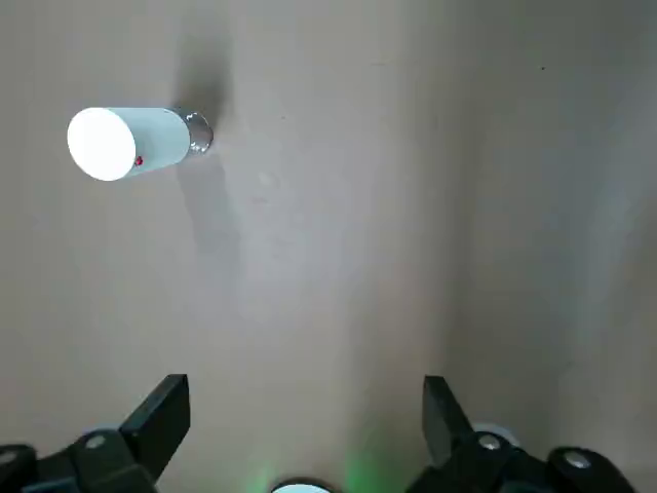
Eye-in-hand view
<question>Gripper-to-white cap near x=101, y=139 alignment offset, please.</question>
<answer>Left 0.185 m, then up 0.122 m</answer>
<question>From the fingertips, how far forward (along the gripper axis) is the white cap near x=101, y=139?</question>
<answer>0.186 m</answer>
